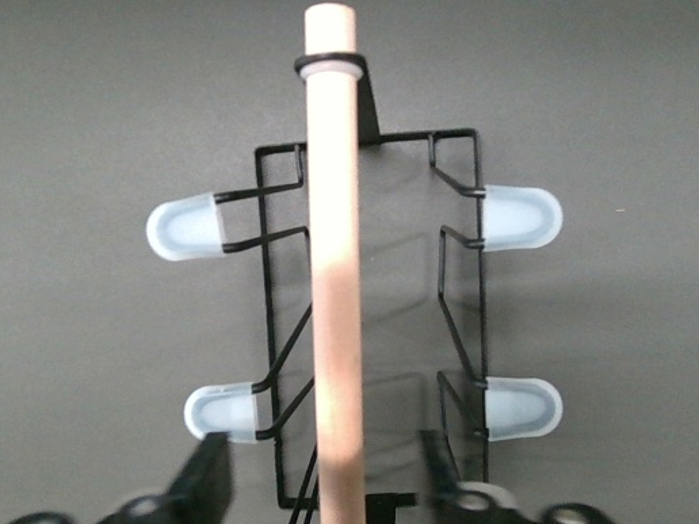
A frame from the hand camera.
Give me the range from the camera to the spot at (3, 402).
About 34.7cm.
Quick one: depth of the spot at (562, 350)?
About 31.4cm.
How far does the rod located at (333, 291) lie from the point of view of this shot?
About 14.7cm.
